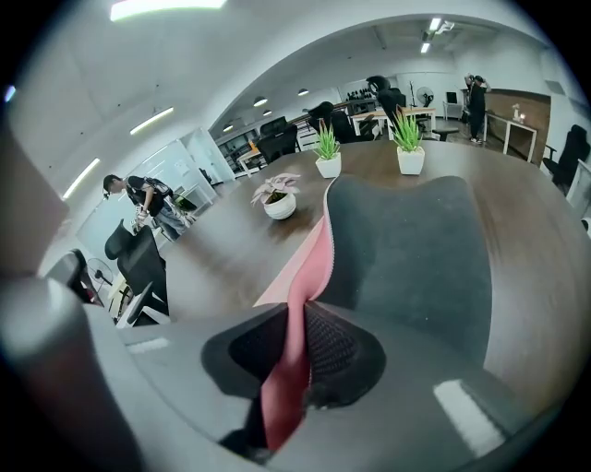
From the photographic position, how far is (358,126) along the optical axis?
1754 millimetres

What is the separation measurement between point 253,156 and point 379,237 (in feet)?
8.73

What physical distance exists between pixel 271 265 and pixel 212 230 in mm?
299

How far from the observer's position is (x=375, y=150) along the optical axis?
1.215ft

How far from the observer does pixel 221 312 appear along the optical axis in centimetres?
17.0

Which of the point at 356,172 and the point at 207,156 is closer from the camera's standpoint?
the point at 356,172

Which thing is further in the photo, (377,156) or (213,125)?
(213,125)

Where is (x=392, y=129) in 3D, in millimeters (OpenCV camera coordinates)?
(883, -966, 951)

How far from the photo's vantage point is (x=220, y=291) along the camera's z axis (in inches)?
7.84

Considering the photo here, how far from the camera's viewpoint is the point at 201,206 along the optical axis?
141.84 inches

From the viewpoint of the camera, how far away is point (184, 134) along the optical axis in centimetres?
303.2

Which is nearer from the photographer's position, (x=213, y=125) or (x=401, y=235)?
(x=401, y=235)

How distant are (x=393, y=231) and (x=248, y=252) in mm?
227

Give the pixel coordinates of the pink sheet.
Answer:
[294,304]

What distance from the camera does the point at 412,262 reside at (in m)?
0.11

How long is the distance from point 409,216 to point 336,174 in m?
0.23

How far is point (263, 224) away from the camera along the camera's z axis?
0.957ft

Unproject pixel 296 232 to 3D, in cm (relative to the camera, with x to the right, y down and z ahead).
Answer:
(-0.2, 0.0, 23.2)
